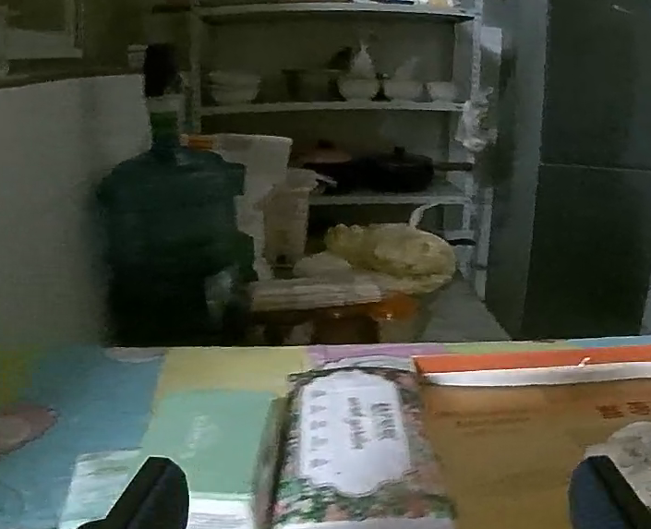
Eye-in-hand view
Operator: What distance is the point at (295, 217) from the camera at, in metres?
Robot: Around 1.52 m.
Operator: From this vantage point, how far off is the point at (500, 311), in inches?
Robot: Around 89 in.
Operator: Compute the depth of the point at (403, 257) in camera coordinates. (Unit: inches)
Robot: Around 52 in.
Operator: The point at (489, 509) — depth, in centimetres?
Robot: Around 30 cm.
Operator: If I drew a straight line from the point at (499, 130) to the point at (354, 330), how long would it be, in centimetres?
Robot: Around 148 cm.
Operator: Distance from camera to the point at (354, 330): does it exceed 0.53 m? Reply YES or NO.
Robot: YES.
